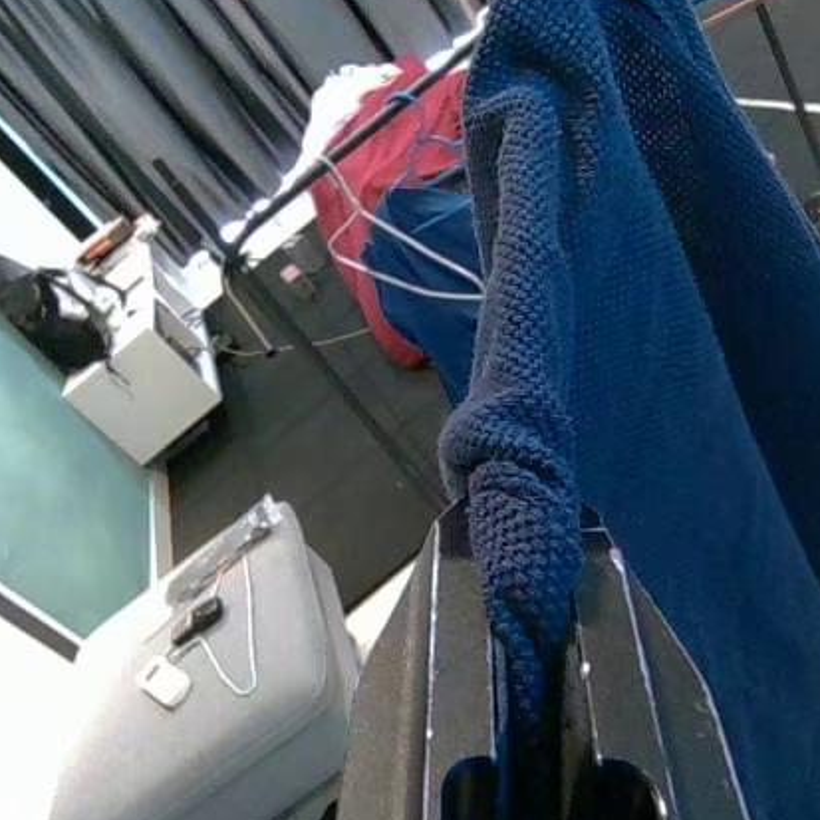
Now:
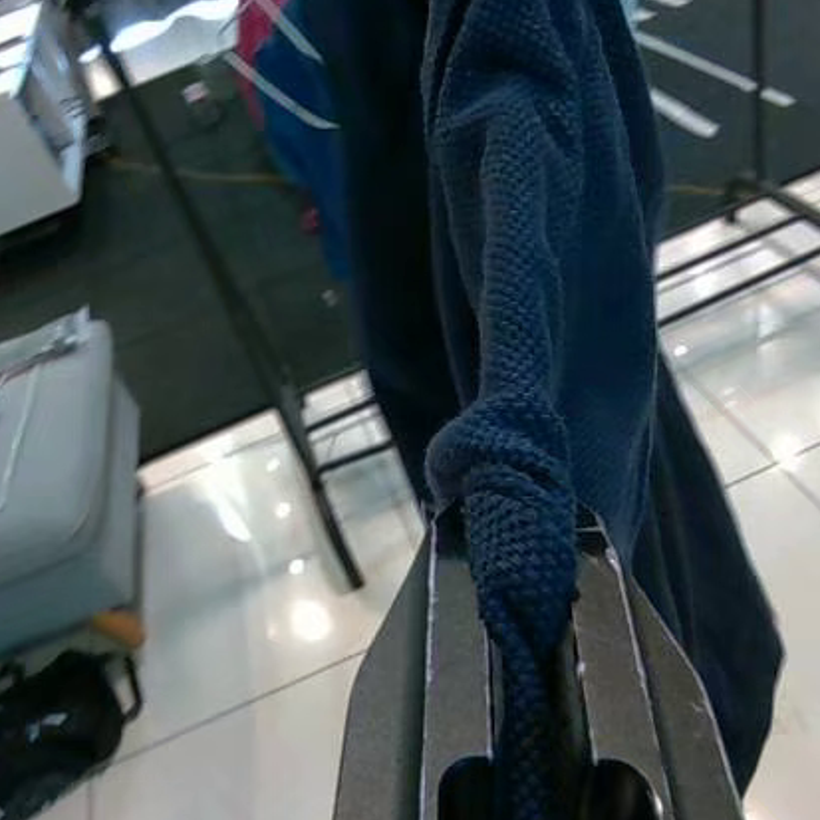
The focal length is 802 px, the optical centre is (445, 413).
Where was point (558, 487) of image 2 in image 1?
on the gripper
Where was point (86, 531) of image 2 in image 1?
[329, 688]
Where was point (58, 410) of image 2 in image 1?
[274, 588]
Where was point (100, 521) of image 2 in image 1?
[336, 676]
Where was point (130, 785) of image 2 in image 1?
out of view
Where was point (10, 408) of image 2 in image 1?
[235, 597]
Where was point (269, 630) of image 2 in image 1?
hidden
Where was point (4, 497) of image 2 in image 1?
[255, 675]
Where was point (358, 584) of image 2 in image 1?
hidden
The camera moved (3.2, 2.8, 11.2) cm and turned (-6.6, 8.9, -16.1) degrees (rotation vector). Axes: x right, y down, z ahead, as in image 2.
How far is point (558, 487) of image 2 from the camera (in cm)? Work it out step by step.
Match in image 1: it moves with the camera, so can't triangulate
Depth by eye ~ 8.2 cm
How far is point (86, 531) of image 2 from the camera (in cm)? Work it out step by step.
Match in image 1: (329, 688)
Lens distortion: small
Without the rotation = (329, 688) rotated by (6.6, -8.9, 16.1) degrees = (144, 538)
Shift in x = 144 - 86 = 58 px
Pixels from centre = 144 - 445 = -301 px
Depth = (focal length * move right - pixels from centre * move ahead) / shift = (802 * 3.2 - (-301) * 11.2) / 58 = (2566.4 - (-3371.2)) / 58 = 5937.6 / 58 = 102.4 cm
